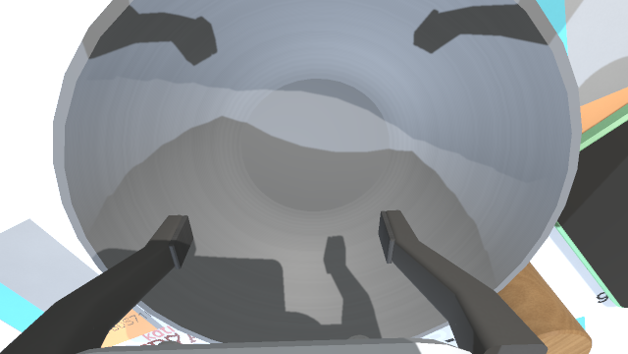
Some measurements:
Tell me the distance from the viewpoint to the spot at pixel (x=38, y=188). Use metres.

0.168 metres.

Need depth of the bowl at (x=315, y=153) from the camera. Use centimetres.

16.0 centimetres.

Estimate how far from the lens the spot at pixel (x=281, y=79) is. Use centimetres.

14.0 centimetres.

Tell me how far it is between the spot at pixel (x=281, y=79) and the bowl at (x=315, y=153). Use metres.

0.039 metres.

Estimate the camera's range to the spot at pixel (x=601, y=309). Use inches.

9.6 inches.

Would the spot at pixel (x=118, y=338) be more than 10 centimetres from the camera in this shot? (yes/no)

Yes.

